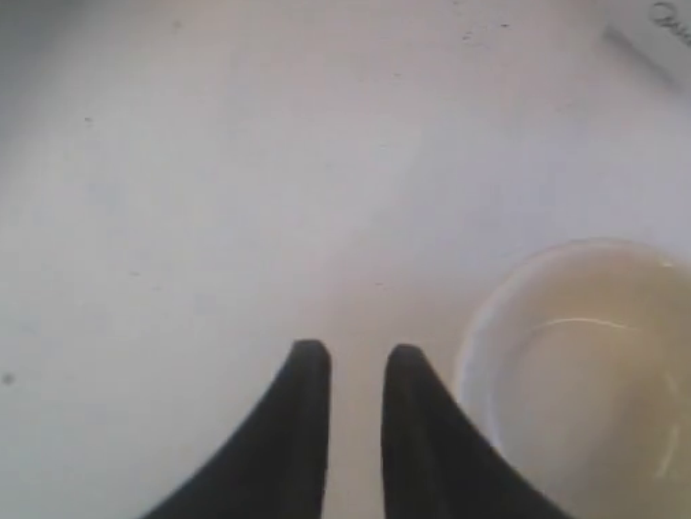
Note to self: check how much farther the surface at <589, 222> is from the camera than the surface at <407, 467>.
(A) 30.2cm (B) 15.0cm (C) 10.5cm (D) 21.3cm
D
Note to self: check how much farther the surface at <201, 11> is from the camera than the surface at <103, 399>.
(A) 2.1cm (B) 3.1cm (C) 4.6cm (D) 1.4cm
C
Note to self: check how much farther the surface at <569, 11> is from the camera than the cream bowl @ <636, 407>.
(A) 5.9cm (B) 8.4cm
A
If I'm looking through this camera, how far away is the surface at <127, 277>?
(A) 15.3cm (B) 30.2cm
B
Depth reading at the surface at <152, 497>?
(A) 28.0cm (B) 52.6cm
A
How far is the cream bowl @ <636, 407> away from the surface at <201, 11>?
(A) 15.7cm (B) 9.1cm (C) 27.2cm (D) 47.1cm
C
